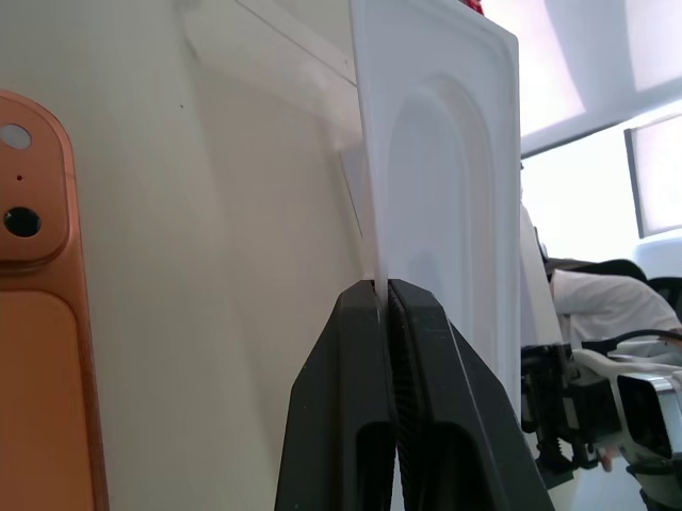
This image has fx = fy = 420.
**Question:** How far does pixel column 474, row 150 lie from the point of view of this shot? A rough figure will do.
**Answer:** The range from the camera to pixel column 474, row 150 is 15 centimeters.

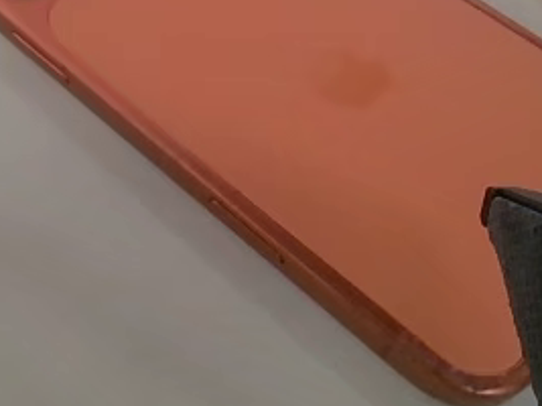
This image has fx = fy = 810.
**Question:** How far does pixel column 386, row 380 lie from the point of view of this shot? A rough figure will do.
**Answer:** The range from the camera to pixel column 386, row 380 is 14 centimeters.

